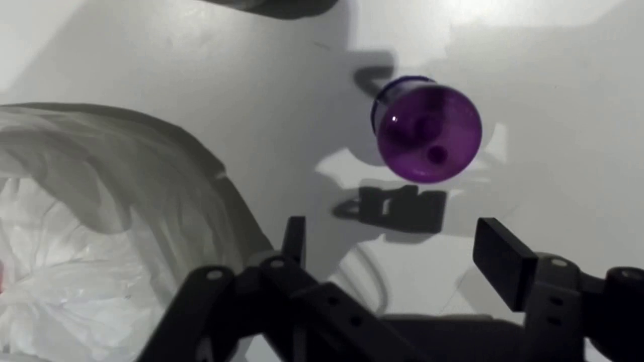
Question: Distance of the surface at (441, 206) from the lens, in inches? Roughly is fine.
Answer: 10 inches

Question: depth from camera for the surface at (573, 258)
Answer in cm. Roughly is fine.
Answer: 25 centimeters

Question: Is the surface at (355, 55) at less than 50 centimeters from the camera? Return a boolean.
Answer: True

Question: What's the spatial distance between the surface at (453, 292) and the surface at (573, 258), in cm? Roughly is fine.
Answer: 8 centimeters

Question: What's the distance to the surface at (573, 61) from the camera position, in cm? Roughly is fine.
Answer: 20 centimeters

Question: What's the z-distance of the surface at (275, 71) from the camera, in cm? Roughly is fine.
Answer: 22 centimeters

